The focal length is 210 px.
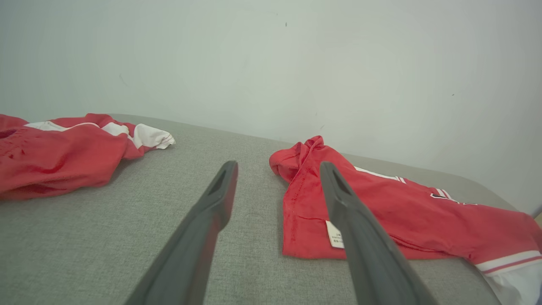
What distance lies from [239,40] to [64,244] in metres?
0.545

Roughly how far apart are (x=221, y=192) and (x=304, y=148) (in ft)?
0.771

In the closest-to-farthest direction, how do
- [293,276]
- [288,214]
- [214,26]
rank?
1. [293,276]
2. [288,214]
3. [214,26]

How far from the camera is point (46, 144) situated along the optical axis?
20.8 cm

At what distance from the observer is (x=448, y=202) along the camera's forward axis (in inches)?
11.35

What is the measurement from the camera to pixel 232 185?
0.309ft

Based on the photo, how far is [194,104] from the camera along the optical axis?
0.608 meters

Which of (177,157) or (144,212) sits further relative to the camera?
(177,157)

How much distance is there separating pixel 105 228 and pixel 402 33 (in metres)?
0.764

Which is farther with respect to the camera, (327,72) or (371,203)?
(327,72)

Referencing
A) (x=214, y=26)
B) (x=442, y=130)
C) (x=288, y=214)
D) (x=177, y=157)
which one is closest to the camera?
(x=288, y=214)

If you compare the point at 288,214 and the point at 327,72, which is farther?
the point at 327,72

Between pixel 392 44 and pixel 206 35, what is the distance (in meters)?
0.512

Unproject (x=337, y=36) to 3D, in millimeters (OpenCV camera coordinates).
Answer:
(177, -337, 547)

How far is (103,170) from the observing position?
22.9cm

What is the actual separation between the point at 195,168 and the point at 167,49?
42.1cm

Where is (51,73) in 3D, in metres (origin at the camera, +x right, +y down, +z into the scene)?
(-0.624, -0.248, 0.540)

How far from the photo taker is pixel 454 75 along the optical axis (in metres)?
0.613

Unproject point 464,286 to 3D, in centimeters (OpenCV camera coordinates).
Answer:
(23.2, 15.1, 23.2)

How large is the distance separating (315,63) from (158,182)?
1.682ft

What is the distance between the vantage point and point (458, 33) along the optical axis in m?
0.557

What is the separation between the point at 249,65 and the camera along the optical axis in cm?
56.8

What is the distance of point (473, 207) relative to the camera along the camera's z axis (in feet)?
0.929
